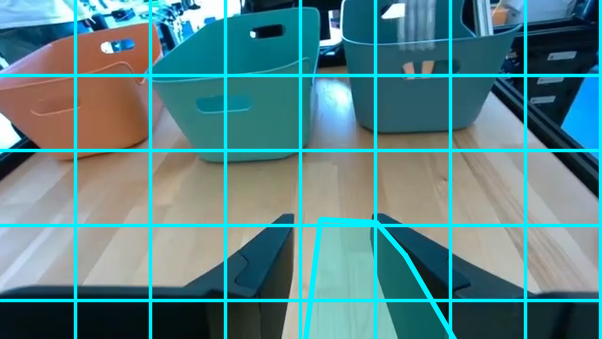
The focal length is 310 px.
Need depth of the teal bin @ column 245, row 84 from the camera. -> 30.1 centimeters
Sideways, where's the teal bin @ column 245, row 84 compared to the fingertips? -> left: 6.9 centimeters
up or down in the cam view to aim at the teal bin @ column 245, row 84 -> up
